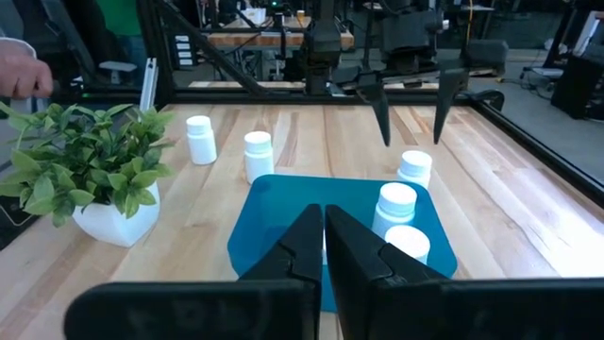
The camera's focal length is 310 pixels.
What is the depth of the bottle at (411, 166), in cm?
36.0
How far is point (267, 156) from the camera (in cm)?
42.3
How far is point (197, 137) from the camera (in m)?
0.470
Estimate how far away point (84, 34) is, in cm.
234.6
